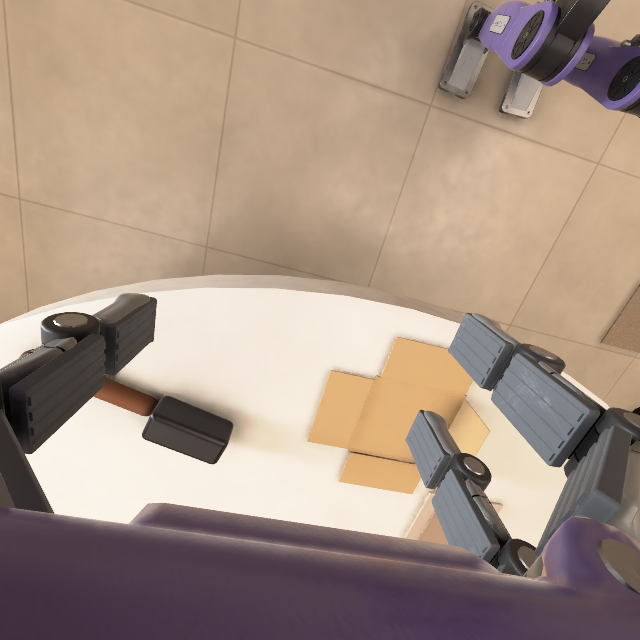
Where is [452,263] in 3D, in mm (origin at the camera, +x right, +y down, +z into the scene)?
(485, -207, 1177)

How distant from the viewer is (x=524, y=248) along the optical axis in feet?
3.818

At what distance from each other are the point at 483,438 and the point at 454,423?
0.194 ft

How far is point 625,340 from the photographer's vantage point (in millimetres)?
1314

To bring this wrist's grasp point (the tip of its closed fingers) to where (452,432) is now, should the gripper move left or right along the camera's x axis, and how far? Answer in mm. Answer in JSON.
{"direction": "right", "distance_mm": 190}

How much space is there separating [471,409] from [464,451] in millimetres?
54

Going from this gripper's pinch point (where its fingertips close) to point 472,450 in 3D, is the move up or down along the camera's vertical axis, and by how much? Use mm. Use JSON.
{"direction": "down", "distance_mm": 147}

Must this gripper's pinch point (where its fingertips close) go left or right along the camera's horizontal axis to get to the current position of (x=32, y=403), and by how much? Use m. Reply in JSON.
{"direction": "left", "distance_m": 0.059}

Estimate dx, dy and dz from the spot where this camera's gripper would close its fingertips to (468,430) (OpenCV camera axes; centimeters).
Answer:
(19.8, 12.7, 26.5)

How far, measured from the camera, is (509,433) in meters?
0.463

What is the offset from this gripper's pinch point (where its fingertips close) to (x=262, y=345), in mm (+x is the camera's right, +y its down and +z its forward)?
(-63, 17, 248)

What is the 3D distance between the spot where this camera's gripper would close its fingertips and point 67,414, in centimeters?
8.5

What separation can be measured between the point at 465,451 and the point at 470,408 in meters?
0.054

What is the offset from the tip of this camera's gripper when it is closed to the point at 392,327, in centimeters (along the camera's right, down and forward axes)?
(9.6, -0.5, 24.4)

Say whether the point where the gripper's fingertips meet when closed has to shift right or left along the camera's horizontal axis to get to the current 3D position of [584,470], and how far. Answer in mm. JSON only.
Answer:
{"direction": "right", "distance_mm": 64}

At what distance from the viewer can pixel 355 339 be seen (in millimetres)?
395

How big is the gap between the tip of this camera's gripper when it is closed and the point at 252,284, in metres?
0.257

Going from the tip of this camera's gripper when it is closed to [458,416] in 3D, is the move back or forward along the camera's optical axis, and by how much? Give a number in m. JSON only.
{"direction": "forward", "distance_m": 0.290}

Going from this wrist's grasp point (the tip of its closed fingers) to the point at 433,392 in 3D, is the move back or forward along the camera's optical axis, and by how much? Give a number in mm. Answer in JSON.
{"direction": "forward", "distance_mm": 280}

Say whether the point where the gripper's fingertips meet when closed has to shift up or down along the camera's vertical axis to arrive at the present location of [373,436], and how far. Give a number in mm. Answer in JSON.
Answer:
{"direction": "down", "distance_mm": 150}
